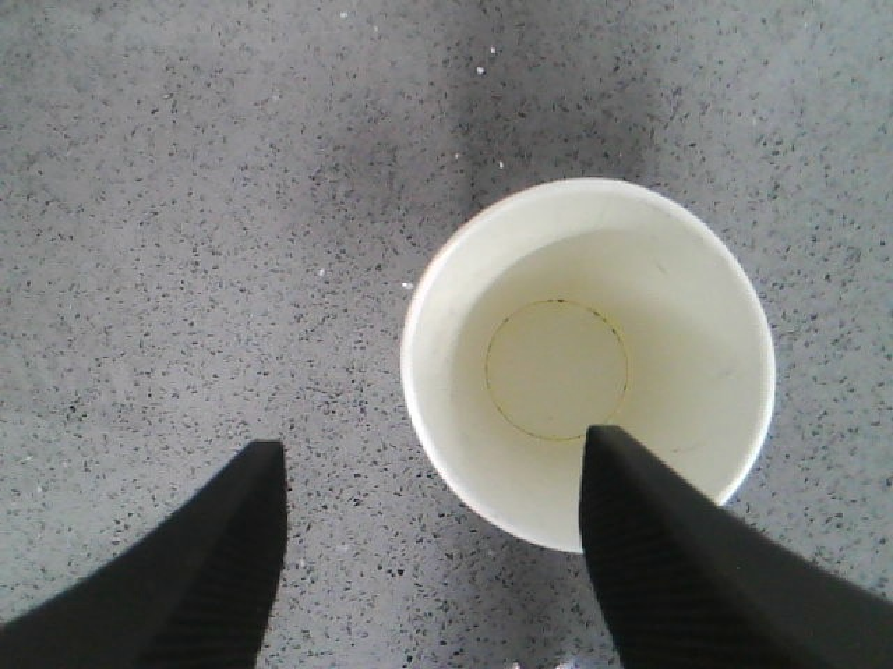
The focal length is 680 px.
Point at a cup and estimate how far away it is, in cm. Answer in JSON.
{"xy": [583, 305], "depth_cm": 29.1}
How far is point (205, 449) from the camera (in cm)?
30.9
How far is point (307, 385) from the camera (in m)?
0.31
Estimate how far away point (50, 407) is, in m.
0.32
